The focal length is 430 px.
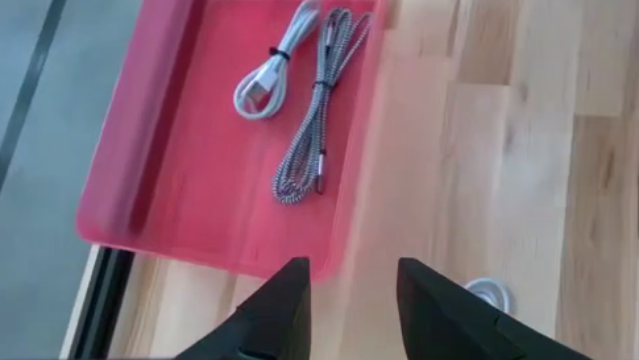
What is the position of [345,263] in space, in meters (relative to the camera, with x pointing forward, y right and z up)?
(0.301, 0.019, -0.059)

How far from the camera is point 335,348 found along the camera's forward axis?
0.939 feet

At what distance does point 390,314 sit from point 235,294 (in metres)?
0.116

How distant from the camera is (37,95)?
1595mm

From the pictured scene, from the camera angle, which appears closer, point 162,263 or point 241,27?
point 162,263

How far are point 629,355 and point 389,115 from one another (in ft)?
0.717

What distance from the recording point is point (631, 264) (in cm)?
25.7

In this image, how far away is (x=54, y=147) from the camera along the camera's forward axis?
1.509 m

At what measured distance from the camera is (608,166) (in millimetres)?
276

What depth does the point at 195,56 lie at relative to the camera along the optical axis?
1.270ft

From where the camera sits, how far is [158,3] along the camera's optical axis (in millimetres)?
352

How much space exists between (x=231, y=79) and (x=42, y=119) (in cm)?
150.9

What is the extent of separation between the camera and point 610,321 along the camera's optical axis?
25.1 cm

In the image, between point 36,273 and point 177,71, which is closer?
point 177,71

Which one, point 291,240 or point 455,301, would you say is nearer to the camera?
point 455,301

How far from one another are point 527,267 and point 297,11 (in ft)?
0.833

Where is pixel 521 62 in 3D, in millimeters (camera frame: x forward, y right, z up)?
(311, 146, 85)

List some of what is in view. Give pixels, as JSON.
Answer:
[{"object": "white cable", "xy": [277, 65]}, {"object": "grey braided cable", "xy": [320, 112]}]
